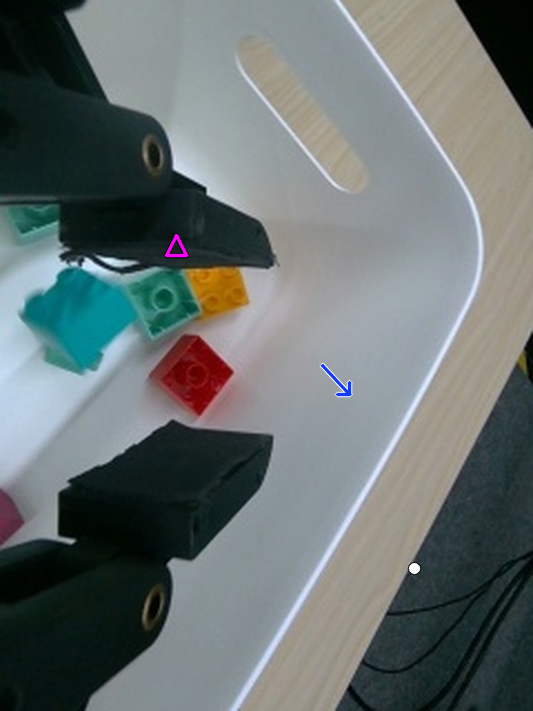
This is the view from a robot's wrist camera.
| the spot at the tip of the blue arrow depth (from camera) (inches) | 8.0 |
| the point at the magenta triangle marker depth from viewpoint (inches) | 2.9 |
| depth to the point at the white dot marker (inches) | 49.9 |
